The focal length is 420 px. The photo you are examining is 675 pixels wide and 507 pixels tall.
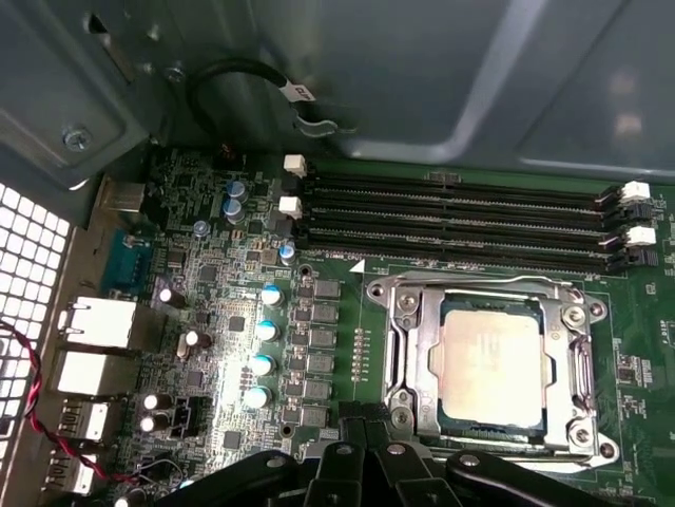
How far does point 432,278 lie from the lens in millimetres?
177

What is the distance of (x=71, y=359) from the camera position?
14.8 centimetres

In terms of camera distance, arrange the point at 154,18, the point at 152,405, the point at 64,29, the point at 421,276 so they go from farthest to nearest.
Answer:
the point at 421,276
the point at 152,405
the point at 154,18
the point at 64,29

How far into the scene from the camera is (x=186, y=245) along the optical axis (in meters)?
0.19

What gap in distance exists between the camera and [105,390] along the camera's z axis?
0.15 m

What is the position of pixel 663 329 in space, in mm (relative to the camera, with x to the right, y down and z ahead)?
(139, 30, 176)

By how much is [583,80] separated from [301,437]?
6.54 inches

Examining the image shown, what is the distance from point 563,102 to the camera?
5.96 inches

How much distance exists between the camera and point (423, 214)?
0.622 feet

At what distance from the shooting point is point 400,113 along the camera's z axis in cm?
17.2

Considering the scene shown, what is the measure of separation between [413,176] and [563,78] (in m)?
0.07

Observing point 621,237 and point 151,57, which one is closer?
point 151,57

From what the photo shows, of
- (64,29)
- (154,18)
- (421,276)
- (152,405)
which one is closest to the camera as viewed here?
(64,29)

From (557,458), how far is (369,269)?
104mm

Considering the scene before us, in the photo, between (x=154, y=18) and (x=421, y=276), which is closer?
(x=154, y=18)

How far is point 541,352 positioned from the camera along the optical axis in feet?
0.55

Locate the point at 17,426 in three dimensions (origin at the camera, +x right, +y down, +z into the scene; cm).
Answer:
(-10.4, 5.4, 13.4)

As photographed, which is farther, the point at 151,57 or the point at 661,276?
the point at 661,276

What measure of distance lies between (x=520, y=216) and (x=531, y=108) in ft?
0.17

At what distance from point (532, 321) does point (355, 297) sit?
73mm

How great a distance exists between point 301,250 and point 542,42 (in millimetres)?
118

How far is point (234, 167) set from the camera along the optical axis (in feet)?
0.66

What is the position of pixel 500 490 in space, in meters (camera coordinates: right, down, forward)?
(0.038, 0.054, 0.097)
